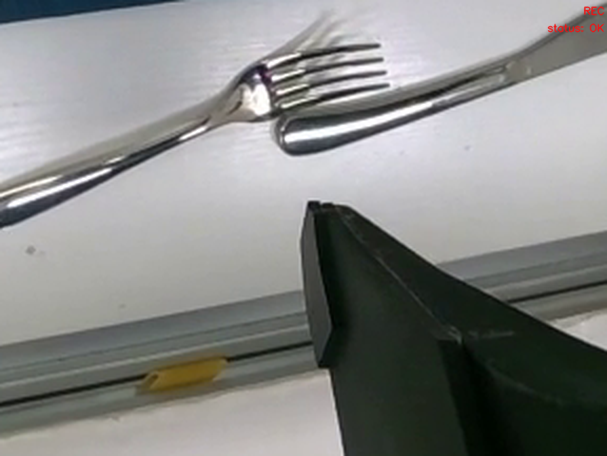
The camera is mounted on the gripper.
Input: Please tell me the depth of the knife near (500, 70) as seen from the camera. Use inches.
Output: 15.2 inches
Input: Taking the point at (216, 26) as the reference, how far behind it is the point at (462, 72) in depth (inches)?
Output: 2.2 inches
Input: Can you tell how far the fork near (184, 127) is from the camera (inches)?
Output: 13.3 inches
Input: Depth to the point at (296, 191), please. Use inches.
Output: 14.8 inches
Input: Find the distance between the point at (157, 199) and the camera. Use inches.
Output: 13.8 inches
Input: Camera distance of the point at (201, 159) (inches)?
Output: 13.7 inches
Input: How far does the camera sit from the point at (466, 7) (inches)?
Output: 14.3 inches
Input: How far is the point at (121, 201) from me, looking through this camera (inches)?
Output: 13.5 inches
